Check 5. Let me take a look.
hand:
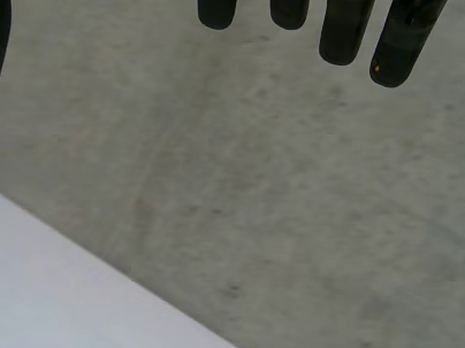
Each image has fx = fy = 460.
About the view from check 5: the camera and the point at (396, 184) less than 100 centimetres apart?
yes

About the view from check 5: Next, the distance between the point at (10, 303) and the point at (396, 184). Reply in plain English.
They're about 51.3 centimetres apart.

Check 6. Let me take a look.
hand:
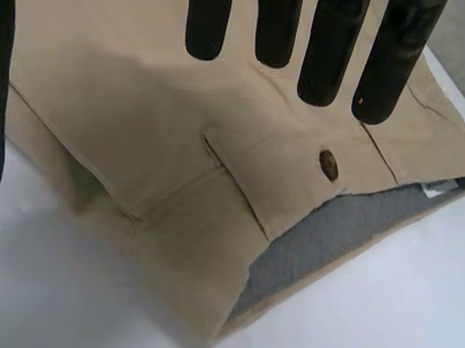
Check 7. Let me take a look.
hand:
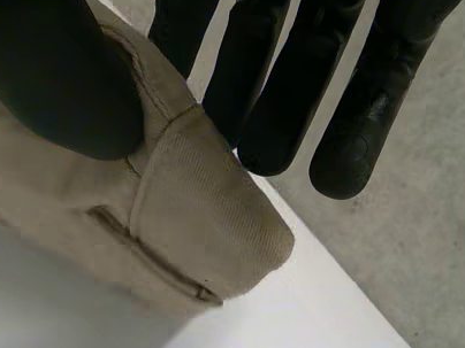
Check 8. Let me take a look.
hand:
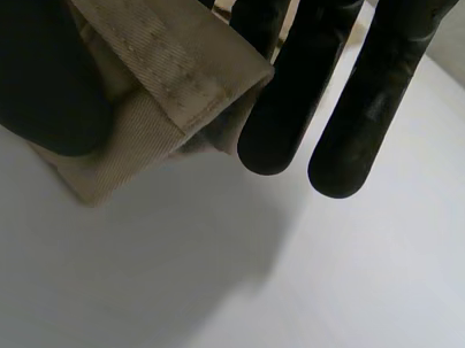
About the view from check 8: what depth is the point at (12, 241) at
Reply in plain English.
Its depth is about 21.4 centimetres.

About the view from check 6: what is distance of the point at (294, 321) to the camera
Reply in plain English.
20.5 centimetres or so.

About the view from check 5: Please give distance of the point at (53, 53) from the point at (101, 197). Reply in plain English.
It comes to 25.2 centimetres.

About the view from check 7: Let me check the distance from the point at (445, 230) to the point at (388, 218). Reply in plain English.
approx 7.0 centimetres

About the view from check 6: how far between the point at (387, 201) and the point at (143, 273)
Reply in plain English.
Somewhere around 20.3 centimetres.

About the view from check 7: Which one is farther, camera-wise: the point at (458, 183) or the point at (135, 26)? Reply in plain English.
The point at (135, 26) is farther.

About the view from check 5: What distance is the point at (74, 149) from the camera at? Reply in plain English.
Its depth is about 73.3 centimetres.

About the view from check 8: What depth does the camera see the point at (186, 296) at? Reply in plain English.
It's about 24.4 centimetres away.

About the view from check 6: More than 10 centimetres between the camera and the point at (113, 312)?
yes

